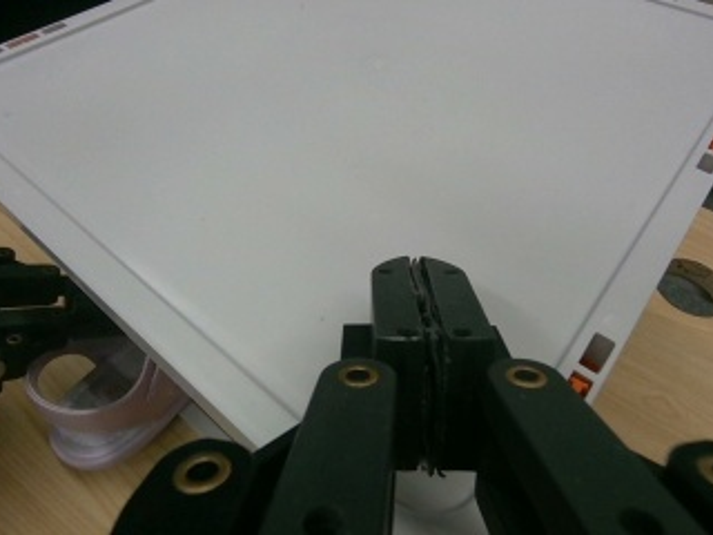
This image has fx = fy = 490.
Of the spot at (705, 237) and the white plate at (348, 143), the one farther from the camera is the spot at (705, 237).
